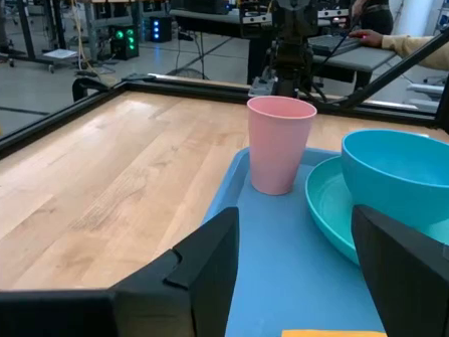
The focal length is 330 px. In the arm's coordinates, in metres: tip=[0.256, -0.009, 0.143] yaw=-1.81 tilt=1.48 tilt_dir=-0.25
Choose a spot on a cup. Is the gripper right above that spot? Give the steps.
Cup: at (278, 140)
Spot straight below the gripper: below the picture
Gap right in the picture ≈ 0.015 m
Gap up in the picture ≈ 0.264 m
Picture right, in the arm's axes = (cos(yaw), sin(yaw)) = (cos(-1.81), sin(-1.81)) = (-0.237, -0.972)
Picture up, in the arm's axes = (-sin(yaw), cos(yaw)) = (0.972, -0.237)
Move = gap right · picture right + gap up · picture up = 0.015 · (-0.237, -0.972) + 0.264 · (0.972, -0.237) = (0.253, -0.077) m
New position = tip + move = (0.256, -0.009) + (0.253, -0.077) = (0.509, -0.086) m
Distance to move = √(0.253² + (-0.077)²) = 0.264 m
Lined up (within 0.02 m)? 0.264 ≥ 0.02, so no
